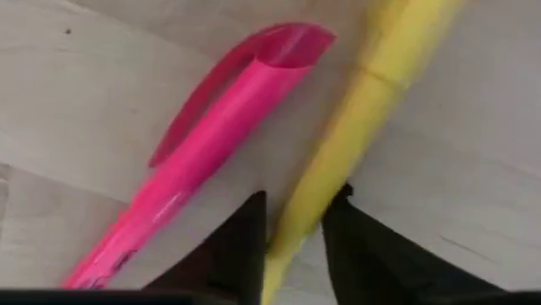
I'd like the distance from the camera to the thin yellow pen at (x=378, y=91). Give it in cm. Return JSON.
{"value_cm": 9.0}
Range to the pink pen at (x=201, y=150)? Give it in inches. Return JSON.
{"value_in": 3.7}
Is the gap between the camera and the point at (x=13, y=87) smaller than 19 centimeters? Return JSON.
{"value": true}
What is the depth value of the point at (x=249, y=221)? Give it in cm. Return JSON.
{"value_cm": 8.5}
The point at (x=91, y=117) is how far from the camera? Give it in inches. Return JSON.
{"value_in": 3.7}
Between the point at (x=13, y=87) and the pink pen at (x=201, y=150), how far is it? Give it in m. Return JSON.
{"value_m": 0.049}
